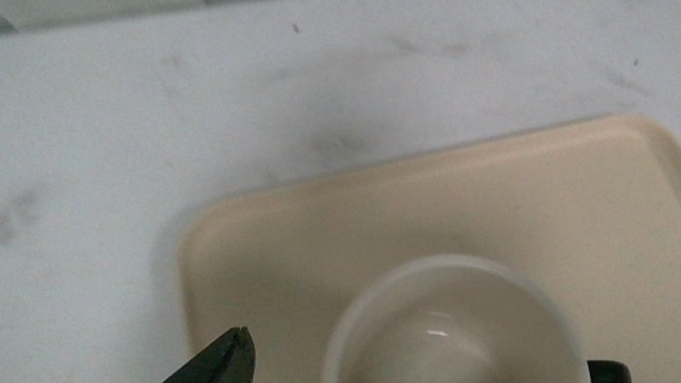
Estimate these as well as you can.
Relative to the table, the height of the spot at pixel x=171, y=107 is 0 centimetres.
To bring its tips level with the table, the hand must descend 18 centimetres.
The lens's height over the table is 28 centimetres.
